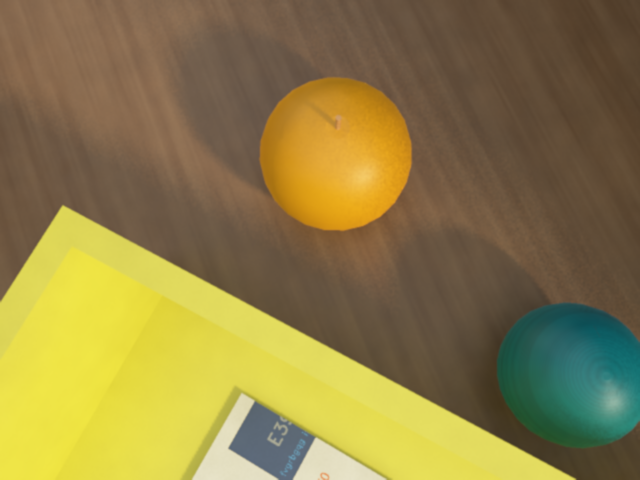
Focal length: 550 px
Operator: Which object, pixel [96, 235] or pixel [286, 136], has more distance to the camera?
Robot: Pixel [286, 136]
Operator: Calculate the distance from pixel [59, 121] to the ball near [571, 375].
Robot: 30.3 cm
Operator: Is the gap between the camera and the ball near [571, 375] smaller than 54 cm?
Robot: Yep
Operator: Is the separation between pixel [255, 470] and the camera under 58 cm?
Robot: Yep
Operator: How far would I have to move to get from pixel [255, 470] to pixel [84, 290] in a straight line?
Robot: 13.1 cm
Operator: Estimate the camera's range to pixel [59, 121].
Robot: 32.2 cm
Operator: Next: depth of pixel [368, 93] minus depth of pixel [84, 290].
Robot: 4.7 cm
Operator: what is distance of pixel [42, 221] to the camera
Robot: 30.9 cm
